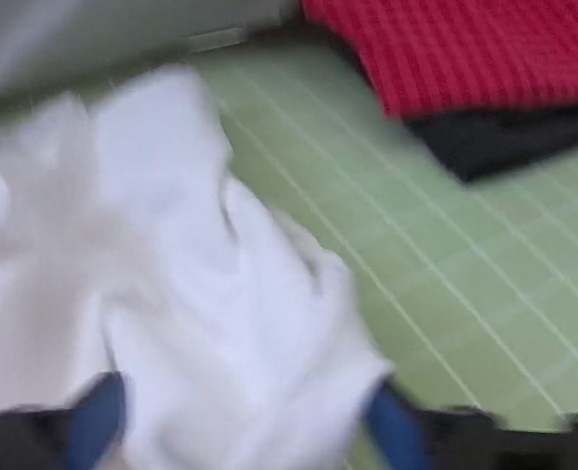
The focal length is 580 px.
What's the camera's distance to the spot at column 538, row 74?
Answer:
Somewhere near 42.4 centimetres.
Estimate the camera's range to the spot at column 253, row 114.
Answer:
I'd say 46.6 centimetres.
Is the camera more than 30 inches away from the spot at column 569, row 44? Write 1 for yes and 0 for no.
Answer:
0
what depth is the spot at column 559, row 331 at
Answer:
Depth: 31.2 centimetres.
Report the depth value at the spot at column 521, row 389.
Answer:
Estimated at 28.3 centimetres.
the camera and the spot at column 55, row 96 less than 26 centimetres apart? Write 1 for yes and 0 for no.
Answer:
0
